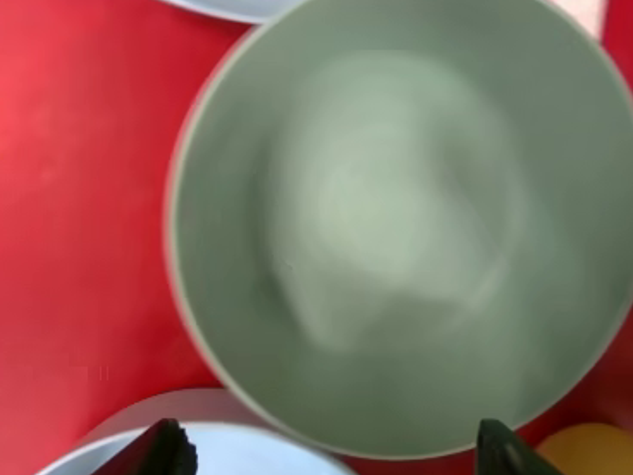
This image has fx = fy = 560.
The real-world distance between the point at (126, 279) and the point at (260, 345) is approximately 4.9 cm.
The camera is separated from the point at (126, 279) by 17.2 cm.
The image puts the point at (590, 195) at a depth of 14.7 cm.
In the comparison between the point at (422, 138) and the point at (458, 23), the closer to the camera is the point at (458, 23).
Seen from the camera, the point at (148, 88) lies at a depth of 16.4 cm.
In camera coordinates, the point at (260, 345) has a depth of 15.4 cm.
